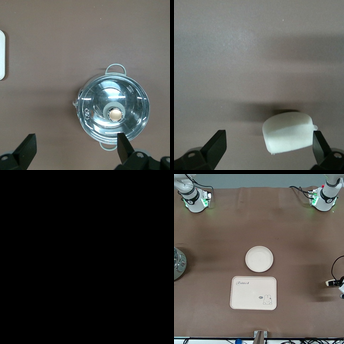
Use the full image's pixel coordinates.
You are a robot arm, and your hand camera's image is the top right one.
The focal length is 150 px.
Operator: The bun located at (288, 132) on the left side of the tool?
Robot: No.
